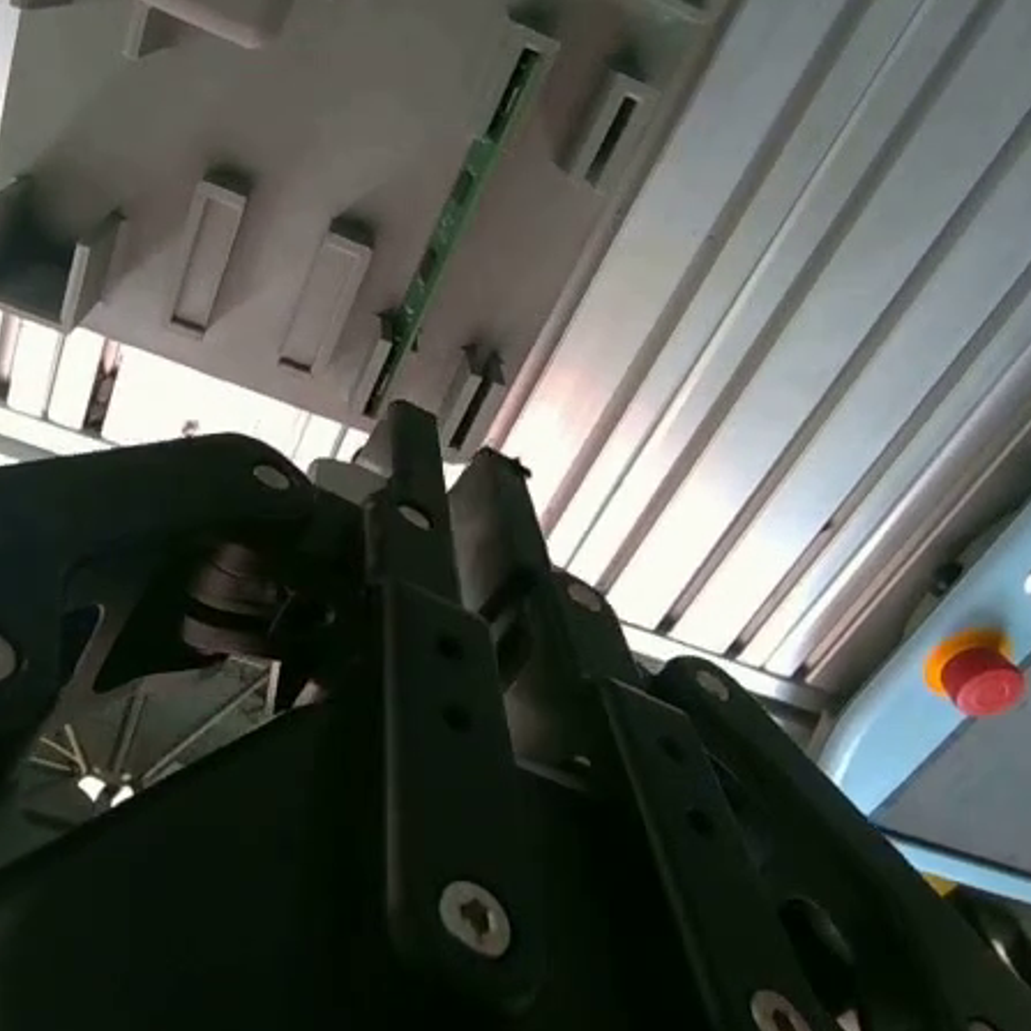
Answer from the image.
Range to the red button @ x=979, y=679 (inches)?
It's about 14.9 in away.

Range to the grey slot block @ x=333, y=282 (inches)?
It's about 13.1 in away.

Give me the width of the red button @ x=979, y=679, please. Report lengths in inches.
It measures about 1.2 in.

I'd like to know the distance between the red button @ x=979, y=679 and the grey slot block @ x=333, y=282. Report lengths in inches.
Around 12.3 in.

